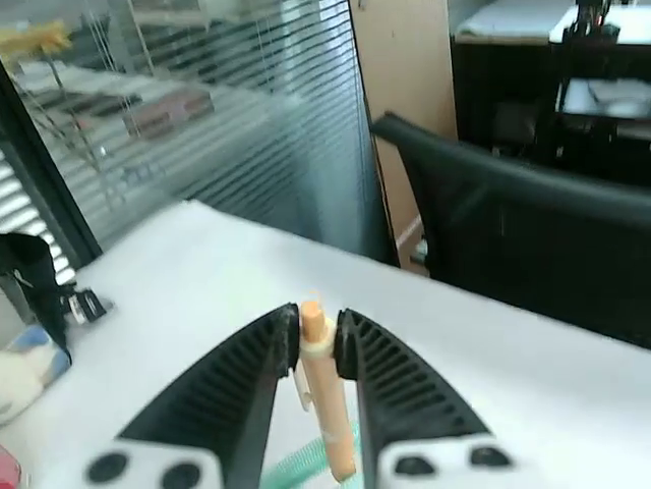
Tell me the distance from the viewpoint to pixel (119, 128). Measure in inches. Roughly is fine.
About 31 inches.
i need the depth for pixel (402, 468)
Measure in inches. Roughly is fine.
That's 3 inches.
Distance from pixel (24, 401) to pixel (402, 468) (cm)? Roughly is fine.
Roughly 60 centimeters in a straight line.
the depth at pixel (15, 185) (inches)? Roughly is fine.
I'd estimate 25 inches.
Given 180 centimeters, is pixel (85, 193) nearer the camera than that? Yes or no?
yes
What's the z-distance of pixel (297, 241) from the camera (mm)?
About 727 millimeters from the camera.
